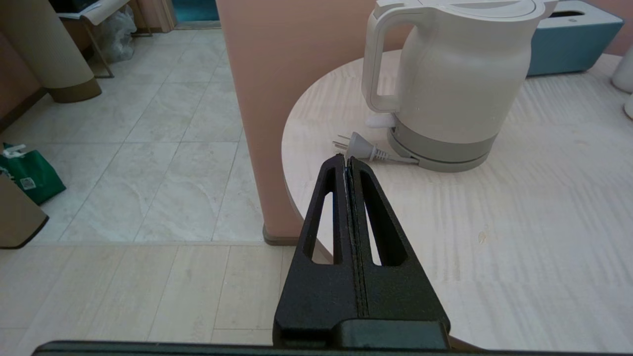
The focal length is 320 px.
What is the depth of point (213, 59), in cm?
225.1
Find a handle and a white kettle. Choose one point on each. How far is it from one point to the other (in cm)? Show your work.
Handle: pixel (394, 18), depth ≈ 32.6 cm
White kettle: pixel (467, 51), depth ≈ 32.3 cm
Gap in the image plane ≈ 8.0 cm
Depth gap = 32.6 - 32.3 = 0.3 cm
Distance = √(gap in the image plane² + depth gap²) = √(8.0² + 0.3²) = 8.0 cm
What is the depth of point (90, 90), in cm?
190.2
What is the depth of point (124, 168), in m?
1.51
